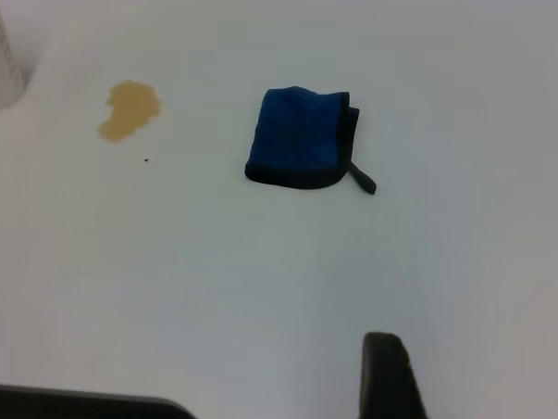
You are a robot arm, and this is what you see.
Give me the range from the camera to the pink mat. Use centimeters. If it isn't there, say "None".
None
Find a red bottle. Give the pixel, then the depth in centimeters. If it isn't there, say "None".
None
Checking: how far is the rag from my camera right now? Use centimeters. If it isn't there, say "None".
58.6 centimetres
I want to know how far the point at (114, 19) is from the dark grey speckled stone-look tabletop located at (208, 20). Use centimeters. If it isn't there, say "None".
None
